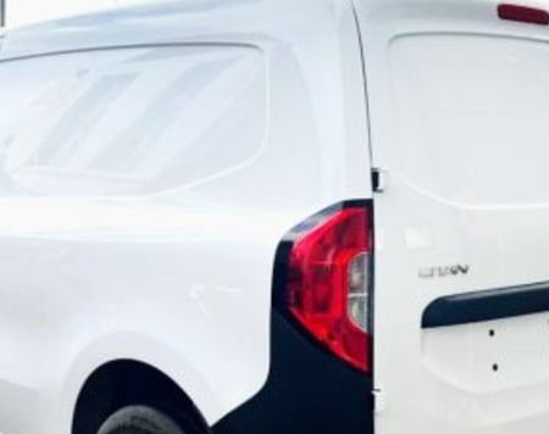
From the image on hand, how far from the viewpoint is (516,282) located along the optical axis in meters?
2.88

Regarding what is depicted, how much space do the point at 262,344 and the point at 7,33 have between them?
73.1 inches

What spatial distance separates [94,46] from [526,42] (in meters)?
1.41

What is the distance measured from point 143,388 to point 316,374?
741 mm

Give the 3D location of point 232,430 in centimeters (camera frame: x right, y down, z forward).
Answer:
(-12, 58, 266)

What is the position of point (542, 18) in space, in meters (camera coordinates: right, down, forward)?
(0.83, -0.62, 3.19)

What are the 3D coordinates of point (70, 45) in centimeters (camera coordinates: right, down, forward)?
(-73, -62, 341)

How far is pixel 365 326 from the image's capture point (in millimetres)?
2543

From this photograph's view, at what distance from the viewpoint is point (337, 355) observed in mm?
2532

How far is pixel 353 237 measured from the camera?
2.54 metres

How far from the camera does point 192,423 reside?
2857mm

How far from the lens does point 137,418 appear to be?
9.66ft

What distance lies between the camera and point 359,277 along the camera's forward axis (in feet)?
8.33

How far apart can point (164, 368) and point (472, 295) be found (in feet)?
2.92

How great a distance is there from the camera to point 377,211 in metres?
2.56

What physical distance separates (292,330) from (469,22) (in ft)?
3.56

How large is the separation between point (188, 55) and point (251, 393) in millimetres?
1067

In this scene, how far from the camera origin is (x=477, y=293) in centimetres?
276
